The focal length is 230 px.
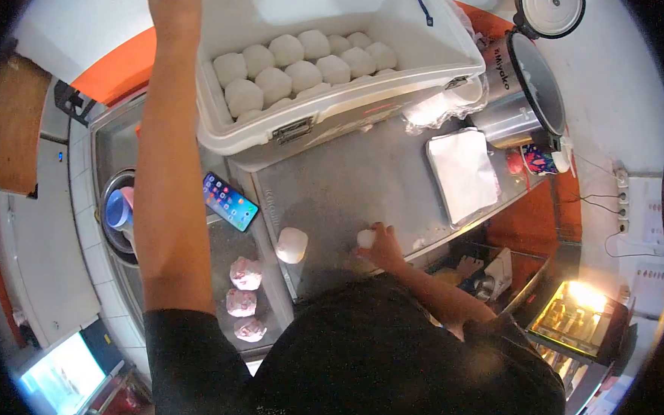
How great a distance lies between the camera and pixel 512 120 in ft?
1.950

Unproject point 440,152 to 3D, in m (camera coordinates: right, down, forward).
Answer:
(0.336, -0.167, 0.646)

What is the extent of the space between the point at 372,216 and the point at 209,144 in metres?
0.487

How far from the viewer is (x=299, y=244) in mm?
538

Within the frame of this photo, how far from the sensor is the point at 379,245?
569 mm

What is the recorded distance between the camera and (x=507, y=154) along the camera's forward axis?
0.765m

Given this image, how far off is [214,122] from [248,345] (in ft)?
2.085

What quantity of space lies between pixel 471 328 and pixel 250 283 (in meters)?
0.498

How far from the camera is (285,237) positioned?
53.6cm

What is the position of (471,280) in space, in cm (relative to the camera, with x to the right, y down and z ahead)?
(80.7, 42.4, 110.9)

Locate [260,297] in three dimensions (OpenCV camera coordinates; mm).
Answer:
(-190, 243, 567)

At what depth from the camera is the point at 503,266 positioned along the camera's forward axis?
3.472ft

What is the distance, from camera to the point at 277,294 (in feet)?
1.898

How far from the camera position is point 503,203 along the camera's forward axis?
2.433 ft

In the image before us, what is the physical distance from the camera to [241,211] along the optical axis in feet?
1.734
